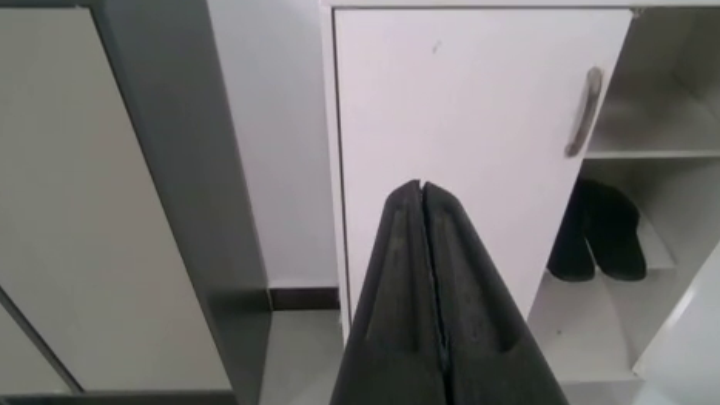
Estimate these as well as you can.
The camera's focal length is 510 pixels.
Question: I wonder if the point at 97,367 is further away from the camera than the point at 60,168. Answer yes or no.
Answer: Yes.

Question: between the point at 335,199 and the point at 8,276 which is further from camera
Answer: The point at 8,276 is more distant.

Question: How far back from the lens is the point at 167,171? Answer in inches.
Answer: Close to 21.7 inches.

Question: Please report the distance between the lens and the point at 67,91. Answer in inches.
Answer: It's roughly 18.4 inches from the lens.

